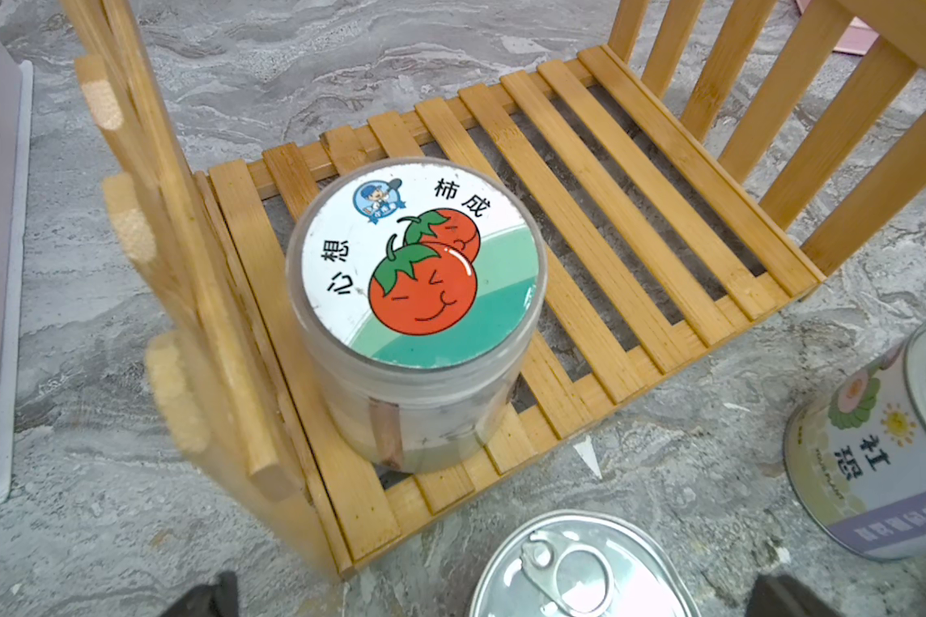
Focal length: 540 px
the tomato jar at (417, 260) z-depth: 17.1 cm.
the tomato jar at (417, 260) left or right of hand: Left.
